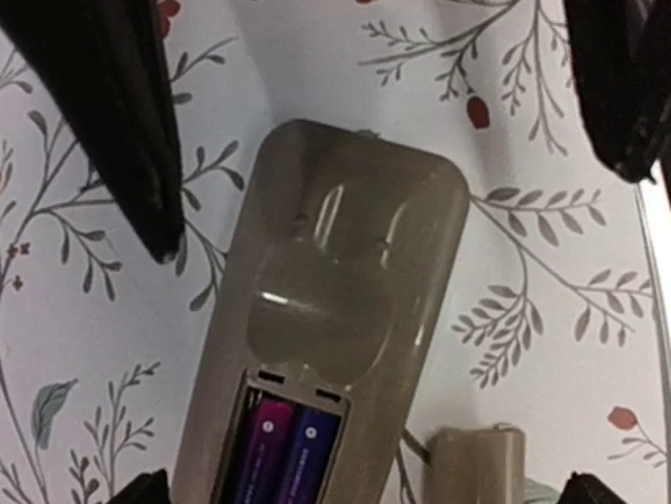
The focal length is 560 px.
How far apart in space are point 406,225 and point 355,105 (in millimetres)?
40

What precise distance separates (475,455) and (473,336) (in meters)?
0.029

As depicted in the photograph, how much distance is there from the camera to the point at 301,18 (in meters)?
0.139

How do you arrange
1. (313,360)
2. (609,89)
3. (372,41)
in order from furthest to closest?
(372,41) > (313,360) > (609,89)

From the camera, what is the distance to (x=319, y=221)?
11.6cm

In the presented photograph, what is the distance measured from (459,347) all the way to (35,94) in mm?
141

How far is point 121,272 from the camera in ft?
0.471

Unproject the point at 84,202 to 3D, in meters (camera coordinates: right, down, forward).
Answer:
(-0.070, -0.013, 0.145)

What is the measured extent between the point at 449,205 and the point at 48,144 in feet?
0.376

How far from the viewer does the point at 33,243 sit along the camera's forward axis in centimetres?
14.7

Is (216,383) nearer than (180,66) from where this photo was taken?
Yes

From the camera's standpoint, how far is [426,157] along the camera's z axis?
117 mm

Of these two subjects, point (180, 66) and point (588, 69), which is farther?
point (180, 66)

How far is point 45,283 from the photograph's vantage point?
14.6cm

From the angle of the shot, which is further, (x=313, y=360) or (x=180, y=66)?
(x=180, y=66)

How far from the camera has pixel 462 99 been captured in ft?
0.439

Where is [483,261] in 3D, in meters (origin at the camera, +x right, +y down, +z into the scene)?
(0.036, 0.002, 0.132)

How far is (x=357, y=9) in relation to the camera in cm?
13.7

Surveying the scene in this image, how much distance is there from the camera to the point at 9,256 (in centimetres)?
14.8

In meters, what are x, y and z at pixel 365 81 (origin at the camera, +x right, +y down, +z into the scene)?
(0.007, -0.043, 0.137)

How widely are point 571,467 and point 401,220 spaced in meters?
0.080

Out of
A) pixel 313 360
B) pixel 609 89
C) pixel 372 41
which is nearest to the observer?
pixel 609 89

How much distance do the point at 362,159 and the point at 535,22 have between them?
0.211 feet
